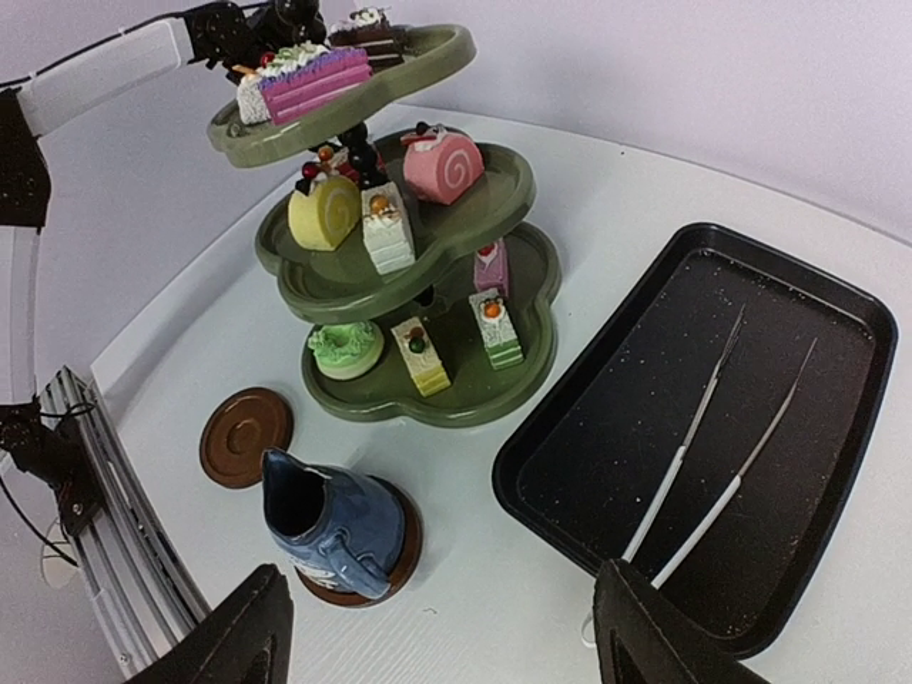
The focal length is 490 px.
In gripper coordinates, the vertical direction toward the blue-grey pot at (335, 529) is down.
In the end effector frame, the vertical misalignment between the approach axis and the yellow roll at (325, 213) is 1.8 centimetres up.
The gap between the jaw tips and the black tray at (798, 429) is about 35.4 centimetres.
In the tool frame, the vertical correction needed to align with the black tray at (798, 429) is 11.1 centimetres down.
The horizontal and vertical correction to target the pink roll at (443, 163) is 0.2 centimetres right and 5.4 centimetres up.
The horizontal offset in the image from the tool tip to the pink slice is 7.5 centimetres left.
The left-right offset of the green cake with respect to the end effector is 9.0 centimetres left.
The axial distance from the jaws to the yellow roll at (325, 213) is 30.4 centimetres.
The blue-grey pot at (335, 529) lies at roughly 28.8 centimetres from the camera.
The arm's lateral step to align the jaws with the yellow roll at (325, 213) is 8.8 centimetres left.
